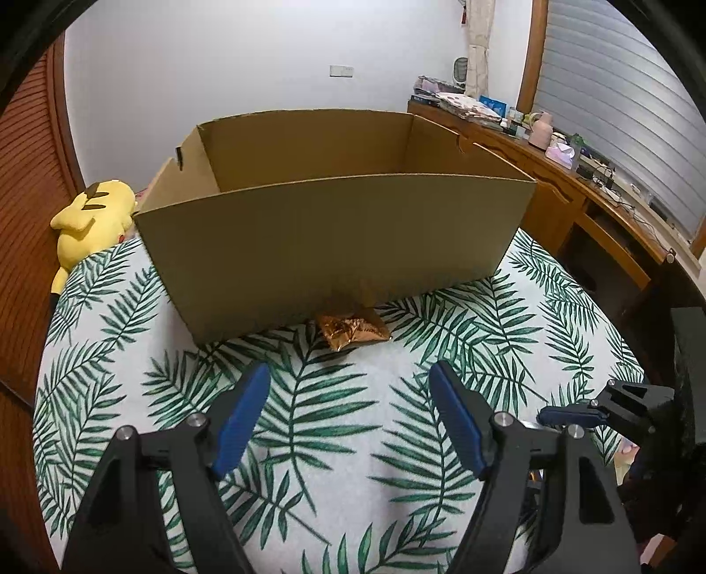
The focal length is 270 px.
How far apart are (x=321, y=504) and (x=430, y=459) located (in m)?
0.076

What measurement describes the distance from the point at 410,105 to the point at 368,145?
1.946 metres

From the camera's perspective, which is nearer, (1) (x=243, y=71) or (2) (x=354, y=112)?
(2) (x=354, y=112)

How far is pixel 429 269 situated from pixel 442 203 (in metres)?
0.066

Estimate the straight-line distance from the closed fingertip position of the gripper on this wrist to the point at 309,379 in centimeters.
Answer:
6.7

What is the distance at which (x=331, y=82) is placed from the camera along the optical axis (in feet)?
4.808

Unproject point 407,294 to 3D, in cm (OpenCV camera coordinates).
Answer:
(5.1, 0.1, 24.2)

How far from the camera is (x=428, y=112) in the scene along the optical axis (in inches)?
63.06

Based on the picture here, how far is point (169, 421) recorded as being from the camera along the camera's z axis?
14.5 cm

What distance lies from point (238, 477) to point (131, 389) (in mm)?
114

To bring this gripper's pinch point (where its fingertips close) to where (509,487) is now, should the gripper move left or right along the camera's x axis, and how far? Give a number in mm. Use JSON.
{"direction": "right", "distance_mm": 40}

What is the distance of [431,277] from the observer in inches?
9.21

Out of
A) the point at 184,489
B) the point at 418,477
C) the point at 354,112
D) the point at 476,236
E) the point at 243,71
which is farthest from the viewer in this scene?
the point at 243,71

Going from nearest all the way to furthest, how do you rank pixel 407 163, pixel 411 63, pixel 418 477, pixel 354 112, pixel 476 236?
pixel 418 477 < pixel 476 236 < pixel 354 112 < pixel 407 163 < pixel 411 63

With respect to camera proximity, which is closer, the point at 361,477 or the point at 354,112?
the point at 361,477

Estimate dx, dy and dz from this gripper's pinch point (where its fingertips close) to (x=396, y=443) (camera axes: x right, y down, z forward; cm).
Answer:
(2.9, 6.3, 2.6)

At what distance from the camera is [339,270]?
18.5 centimetres

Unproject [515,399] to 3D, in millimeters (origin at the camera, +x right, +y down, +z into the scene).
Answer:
(134, 87, 180)

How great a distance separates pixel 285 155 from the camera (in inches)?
12.52

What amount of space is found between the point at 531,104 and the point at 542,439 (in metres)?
2.076

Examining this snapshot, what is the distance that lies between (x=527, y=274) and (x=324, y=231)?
272 millimetres

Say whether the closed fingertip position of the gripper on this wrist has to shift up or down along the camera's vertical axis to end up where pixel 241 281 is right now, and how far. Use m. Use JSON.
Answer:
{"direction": "up", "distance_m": 0.042}

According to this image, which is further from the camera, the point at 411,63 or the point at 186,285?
the point at 411,63

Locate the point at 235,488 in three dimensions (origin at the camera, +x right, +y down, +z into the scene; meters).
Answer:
(-0.072, 0.120, 0.124)

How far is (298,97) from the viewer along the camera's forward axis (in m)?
1.476

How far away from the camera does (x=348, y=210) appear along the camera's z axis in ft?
0.488

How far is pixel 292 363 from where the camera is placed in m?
0.192
